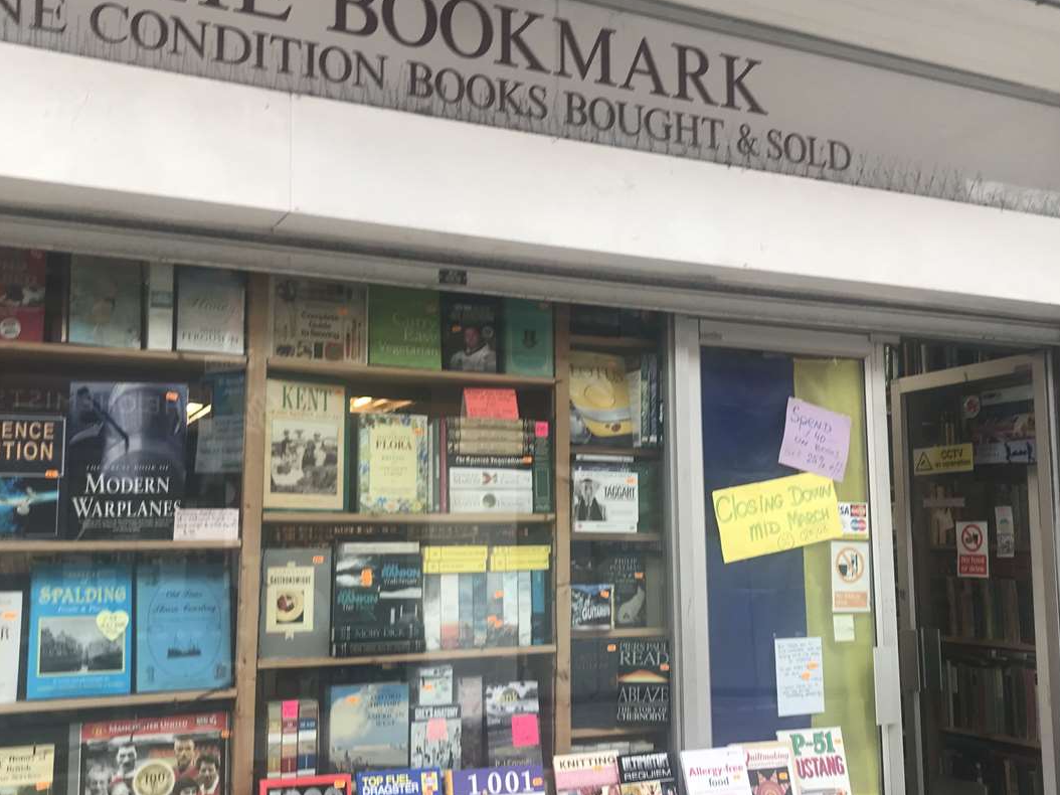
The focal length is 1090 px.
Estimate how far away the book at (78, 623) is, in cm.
250.4
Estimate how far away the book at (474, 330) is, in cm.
294.9
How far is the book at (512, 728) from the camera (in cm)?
291.4
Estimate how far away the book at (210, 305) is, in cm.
262.3
